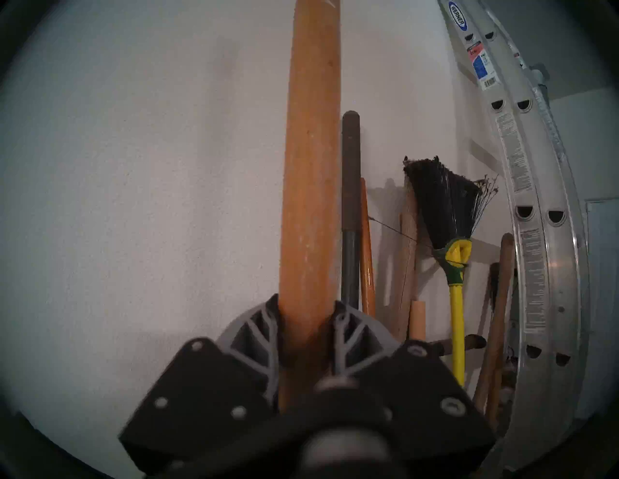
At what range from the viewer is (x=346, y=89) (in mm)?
470

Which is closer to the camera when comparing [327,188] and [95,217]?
[327,188]

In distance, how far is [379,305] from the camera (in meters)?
0.49

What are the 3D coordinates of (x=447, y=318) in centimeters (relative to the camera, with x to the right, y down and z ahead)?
(38.0, 21.9, 60.0)

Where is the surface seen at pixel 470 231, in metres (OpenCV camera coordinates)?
(0.398, -0.016, 0.538)

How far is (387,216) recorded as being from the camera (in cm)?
50.7

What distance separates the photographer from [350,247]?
0.40 meters

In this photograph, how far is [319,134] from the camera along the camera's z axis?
0.11m

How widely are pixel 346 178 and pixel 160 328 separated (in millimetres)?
384

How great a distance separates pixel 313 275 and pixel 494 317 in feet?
2.07

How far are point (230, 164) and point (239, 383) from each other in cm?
35.3

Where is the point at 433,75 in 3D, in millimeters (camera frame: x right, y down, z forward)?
(376, -487, 622)

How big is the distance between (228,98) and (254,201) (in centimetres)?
17.6

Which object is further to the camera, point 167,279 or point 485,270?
point 485,270

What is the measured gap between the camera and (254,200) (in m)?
0.38

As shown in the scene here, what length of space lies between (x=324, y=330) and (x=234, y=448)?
72mm

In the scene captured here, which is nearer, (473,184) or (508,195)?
(508,195)

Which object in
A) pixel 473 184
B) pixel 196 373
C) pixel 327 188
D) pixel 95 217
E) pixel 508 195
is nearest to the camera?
pixel 196 373

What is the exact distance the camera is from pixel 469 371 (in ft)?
2.16

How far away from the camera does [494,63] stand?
20.95 inches

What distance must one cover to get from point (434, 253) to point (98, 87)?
61.9cm

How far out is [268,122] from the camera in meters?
0.39

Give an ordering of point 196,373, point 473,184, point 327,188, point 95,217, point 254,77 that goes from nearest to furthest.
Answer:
point 196,373 < point 327,188 < point 95,217 < point 254,77 < point 473,184
